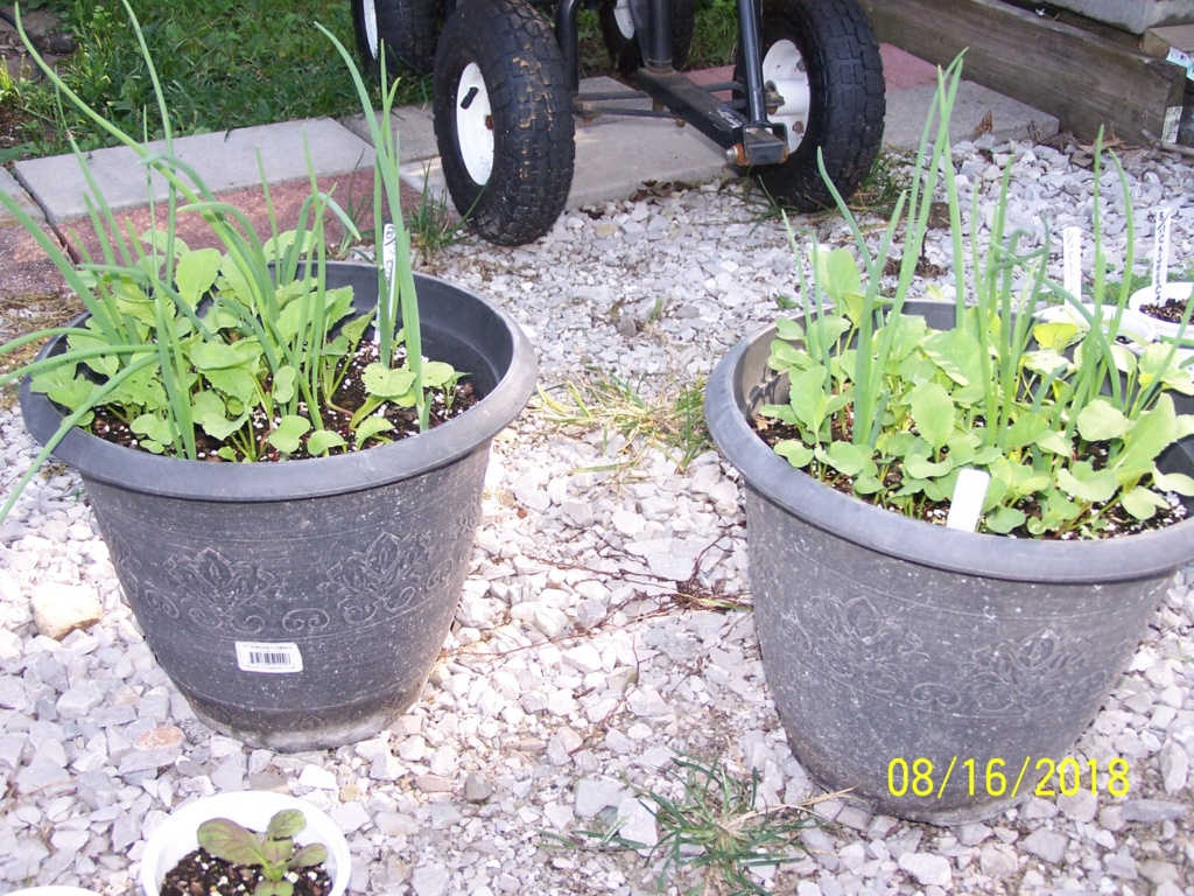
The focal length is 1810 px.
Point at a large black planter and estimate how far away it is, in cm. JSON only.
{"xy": [308, 547], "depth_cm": 132.2}
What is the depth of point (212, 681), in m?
1.416
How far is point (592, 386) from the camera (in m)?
1.959
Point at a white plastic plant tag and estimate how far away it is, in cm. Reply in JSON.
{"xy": [390, 274], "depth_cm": 145.8}
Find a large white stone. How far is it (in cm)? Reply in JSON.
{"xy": [64, 608], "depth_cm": 160.4}
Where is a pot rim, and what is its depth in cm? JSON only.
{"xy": [336, 466], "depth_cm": 128.4}
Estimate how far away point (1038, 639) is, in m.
1.264
